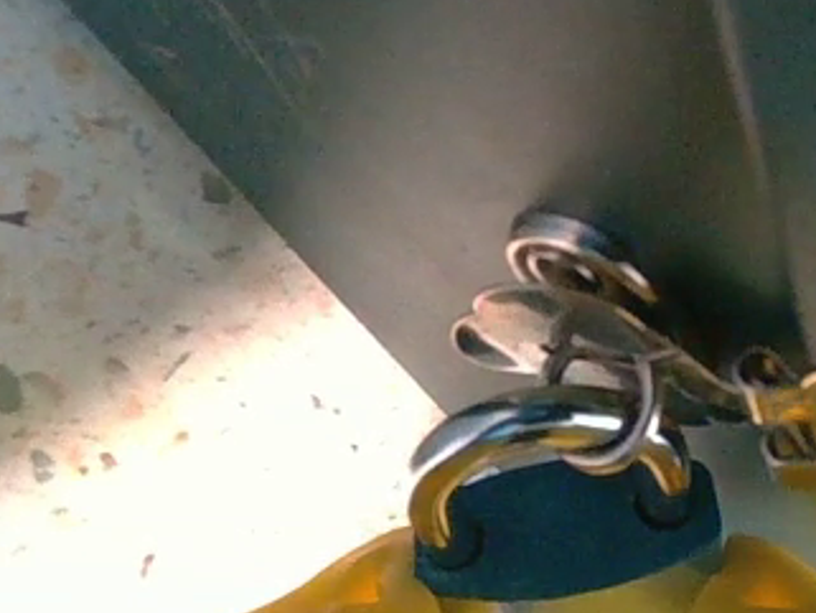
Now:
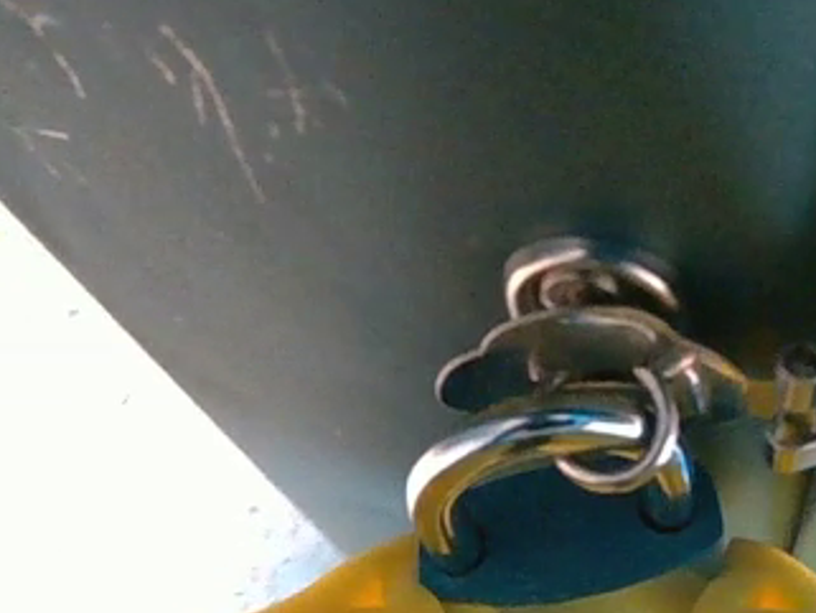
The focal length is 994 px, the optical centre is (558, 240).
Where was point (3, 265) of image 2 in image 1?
hidden
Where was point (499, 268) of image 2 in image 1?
moved
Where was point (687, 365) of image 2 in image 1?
moved
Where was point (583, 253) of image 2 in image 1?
moved
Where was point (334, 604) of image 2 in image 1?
on the gripper
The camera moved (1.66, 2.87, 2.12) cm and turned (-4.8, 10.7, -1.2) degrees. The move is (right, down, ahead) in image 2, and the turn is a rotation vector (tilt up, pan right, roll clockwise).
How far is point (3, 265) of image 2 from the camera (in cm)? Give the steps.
Match in image 1: hidden, so can't triangulate
Depth ≈ 11.8 cm
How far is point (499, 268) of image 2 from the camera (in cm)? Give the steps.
Match in image 1: it moved, so can't triangulate
Depth ≈ 7.7 cm
